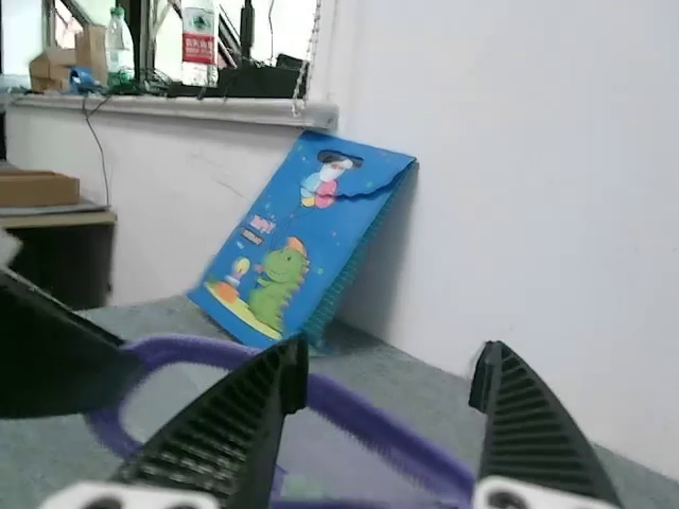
The surface at (607, 319) and the blue gift bag at (309, 245): distance?
=> The distance from the surface at (607, 319) to the blue gift bag at (309, 245) is 29.8cm.
The surface at (430, 162) and the surface at (299, 58): distance?
=> The distance from the surface at (430, 162) to the surface at (299, 58) is 35.3cm.
The surface at (61, 369) and the surface at (82, 220): distance?
=> The distance from the surface at (61, 369) to the surface at (82, 220) is 109.3cm.
The surface at (32, 72) and the surface at (451, 205): distance?
=> The distance from the surface at (32, 72) to the surface at (451, 205) is 146.4cm.
So how far away from us is the surface at (82, 220) in this picture?
=> The camera sees the surface at (82, 220) at a depth of 107.7cm.
How far away from the viewer does the blue gift bag at (309, 245) sit?
=> The blue gift bag at (309, 245) appears at a camera distance of 53.0cm.
Relative to the camera, is the surface at (32, 72) farther off than the surface at (607, 319)? Answer yes or no.
=> yes
Depth comparison between the surface at (430, 162) and the surface at (61, 369): which is farther?
=> Between the surface at (430, 162) and the surface at (61, 369), the one lying at greater depth is the surface at (430, 162).
